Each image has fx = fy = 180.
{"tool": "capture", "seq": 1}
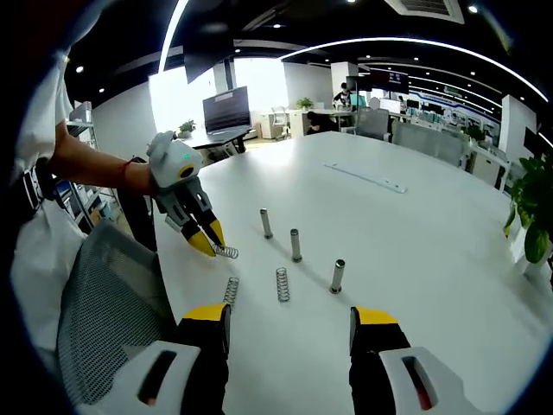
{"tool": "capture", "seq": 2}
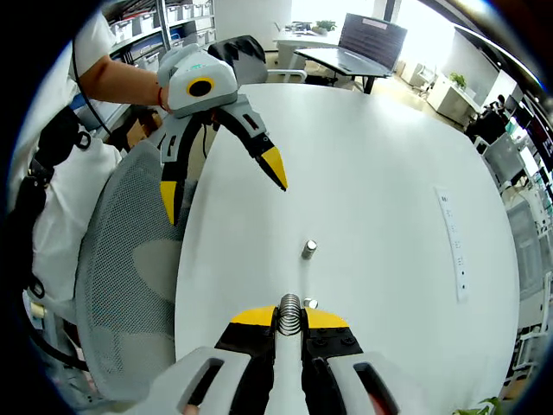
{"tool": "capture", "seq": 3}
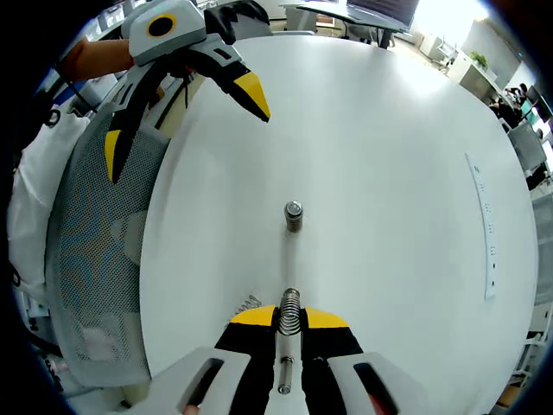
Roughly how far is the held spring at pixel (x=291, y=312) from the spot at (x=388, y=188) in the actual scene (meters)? About 0.19 meters.
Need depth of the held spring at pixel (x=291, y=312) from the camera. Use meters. About 0.11 meters.
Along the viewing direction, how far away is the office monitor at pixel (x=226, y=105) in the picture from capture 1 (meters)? About 0.83 meters.
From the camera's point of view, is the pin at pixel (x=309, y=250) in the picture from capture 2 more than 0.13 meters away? Yes.
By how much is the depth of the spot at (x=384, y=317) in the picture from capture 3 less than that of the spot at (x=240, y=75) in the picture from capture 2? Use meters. 0.60 meters.
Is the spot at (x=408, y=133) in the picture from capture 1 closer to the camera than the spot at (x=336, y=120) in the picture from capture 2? No.
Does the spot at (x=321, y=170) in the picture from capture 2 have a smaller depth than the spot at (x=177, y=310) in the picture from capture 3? No.
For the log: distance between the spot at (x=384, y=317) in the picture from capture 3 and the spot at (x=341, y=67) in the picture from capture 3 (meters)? About 0.46 meters.
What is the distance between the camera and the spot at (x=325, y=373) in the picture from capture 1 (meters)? About 0.15 meters.
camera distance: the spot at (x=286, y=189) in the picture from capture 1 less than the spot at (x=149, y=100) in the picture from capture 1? Yes.
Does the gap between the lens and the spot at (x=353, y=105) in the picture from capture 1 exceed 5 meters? No.
